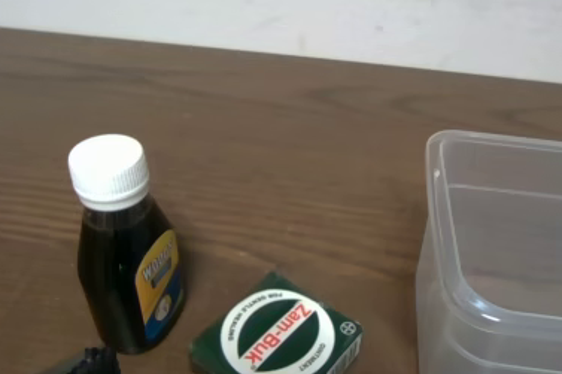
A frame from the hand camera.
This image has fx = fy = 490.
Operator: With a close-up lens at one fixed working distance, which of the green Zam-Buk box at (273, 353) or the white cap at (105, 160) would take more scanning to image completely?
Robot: The green Zam-Buk box.
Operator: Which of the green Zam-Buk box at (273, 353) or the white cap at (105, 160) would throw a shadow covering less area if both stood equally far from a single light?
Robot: The white cap.
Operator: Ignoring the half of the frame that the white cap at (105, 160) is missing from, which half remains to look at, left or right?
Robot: Left.
